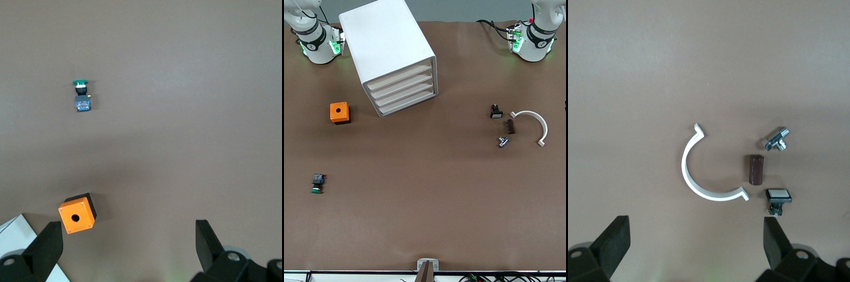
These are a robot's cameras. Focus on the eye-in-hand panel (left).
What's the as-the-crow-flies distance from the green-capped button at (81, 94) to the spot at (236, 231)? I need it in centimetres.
60.0

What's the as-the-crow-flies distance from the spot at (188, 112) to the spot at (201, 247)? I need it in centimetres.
51.1

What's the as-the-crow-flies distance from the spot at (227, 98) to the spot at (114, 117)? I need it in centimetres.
31.1

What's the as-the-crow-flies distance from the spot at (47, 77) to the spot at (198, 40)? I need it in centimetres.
41.1

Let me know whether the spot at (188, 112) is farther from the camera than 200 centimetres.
Nope.

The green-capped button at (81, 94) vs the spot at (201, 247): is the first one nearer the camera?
Nope.

